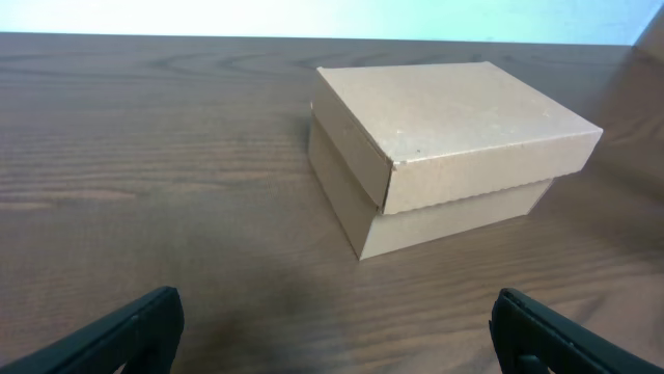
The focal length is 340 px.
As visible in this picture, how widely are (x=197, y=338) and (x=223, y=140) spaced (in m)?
0.207

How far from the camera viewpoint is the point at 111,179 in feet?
0.973

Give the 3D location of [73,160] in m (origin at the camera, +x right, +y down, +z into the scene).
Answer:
(-0.240, -0.025, 0.306)

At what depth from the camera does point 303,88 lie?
1.508 ft

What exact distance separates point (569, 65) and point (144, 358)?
84.4 centimetres

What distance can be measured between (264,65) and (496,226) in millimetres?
378

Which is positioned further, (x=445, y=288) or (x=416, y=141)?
(x=445, y=288)

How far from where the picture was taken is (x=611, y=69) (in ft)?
2.289

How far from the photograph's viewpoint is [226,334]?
215 mm

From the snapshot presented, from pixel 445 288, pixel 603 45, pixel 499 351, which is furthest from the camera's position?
pixel 603 45

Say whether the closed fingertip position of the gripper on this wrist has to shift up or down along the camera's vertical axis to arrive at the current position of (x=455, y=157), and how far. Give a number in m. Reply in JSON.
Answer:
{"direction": "up", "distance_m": 0.053}

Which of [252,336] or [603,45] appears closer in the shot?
[252,336]

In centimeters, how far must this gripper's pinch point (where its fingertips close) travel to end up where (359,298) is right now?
15.9

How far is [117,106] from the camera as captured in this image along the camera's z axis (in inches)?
14.77

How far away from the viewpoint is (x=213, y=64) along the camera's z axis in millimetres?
474

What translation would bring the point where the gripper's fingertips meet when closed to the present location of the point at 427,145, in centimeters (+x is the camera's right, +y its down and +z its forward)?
(6.0, -6.0, 11.7)

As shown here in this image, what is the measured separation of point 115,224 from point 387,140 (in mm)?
219

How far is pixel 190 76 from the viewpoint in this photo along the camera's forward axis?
44.2cm

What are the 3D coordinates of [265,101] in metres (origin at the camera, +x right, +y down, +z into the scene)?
(-0.087, -0.108, 0.423)

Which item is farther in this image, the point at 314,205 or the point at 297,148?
the point at 297,148

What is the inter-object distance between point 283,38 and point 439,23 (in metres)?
0.311

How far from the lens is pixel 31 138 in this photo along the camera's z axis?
320 millimetres

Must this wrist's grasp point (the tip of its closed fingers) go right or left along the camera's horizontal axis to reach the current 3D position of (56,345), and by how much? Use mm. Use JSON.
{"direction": "left", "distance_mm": 51}

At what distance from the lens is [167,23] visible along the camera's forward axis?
52.1cm

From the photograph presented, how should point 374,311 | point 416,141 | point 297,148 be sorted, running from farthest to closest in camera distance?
1. point 297,148
2. point 374,311
3. point 416,141

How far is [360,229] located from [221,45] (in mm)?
416

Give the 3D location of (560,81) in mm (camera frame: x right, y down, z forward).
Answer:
(414, -194, 611)
